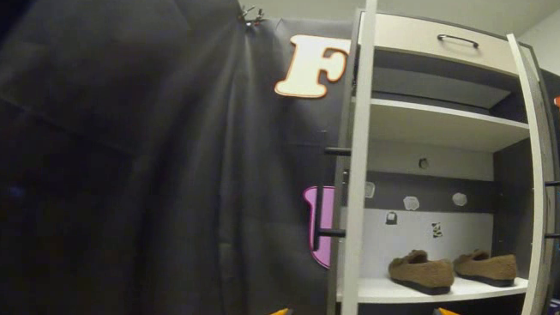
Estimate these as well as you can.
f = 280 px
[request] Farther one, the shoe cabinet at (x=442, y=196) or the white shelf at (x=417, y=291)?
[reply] shoe cabinet
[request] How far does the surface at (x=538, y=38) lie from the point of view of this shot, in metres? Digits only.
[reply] 1.154
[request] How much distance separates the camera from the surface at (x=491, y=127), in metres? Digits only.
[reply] 0.520
